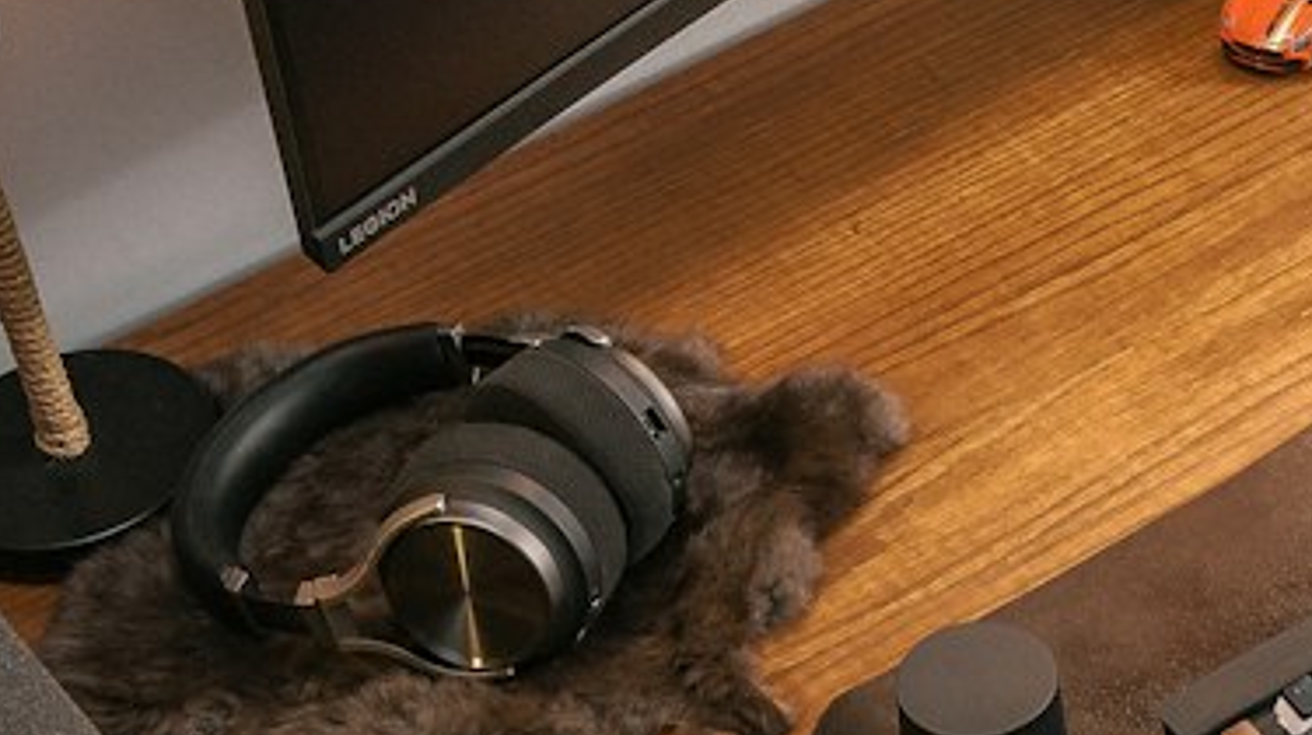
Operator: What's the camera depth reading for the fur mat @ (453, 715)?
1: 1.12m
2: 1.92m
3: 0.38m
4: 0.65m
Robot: 2
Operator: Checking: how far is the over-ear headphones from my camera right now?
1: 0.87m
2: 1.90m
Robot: 2
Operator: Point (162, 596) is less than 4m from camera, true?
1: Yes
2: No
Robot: 1
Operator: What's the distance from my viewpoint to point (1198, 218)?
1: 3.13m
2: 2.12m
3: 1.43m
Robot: 2
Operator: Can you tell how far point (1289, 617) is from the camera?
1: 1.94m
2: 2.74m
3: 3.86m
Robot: 1
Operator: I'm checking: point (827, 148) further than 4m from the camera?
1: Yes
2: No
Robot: 2
